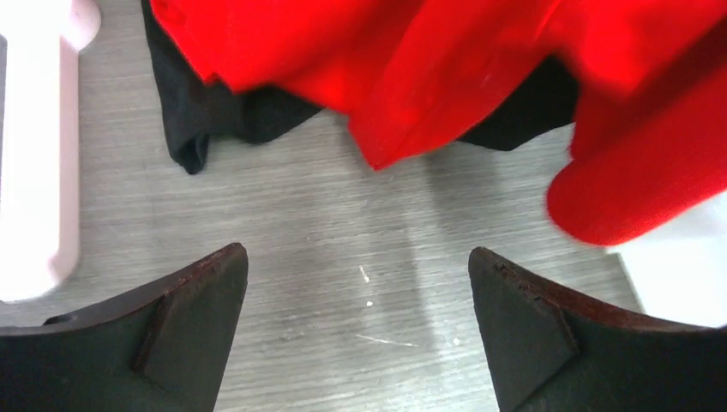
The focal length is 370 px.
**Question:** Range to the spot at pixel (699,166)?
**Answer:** 8.8 cm

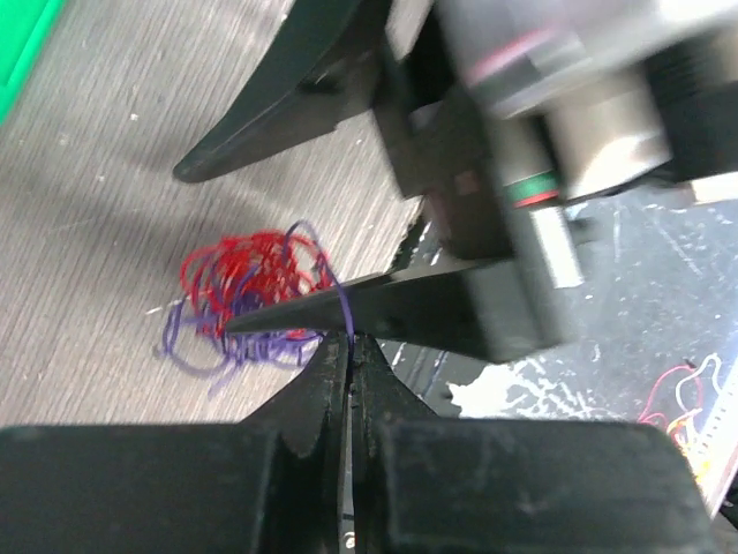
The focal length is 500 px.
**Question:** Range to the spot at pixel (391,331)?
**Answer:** 14.1 cm

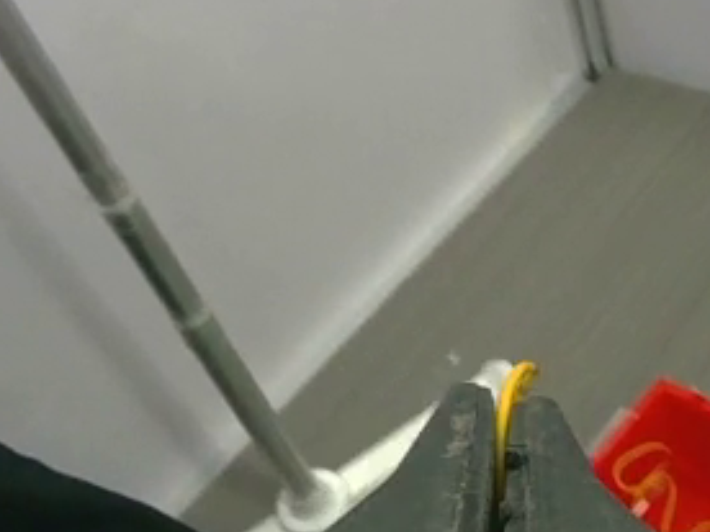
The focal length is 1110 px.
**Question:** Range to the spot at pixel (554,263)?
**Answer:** 98.3 cm

